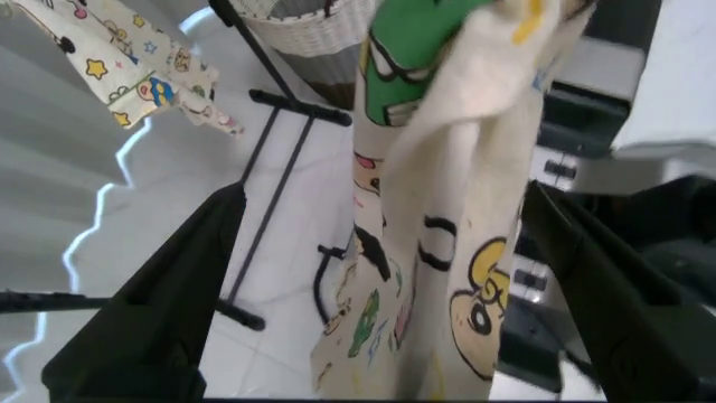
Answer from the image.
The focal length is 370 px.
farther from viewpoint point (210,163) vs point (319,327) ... point (210,163)
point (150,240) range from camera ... 131 centimeters
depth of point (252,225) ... 124 centimeters
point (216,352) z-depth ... 115 centimeters
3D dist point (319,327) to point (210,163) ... 71 centimeters
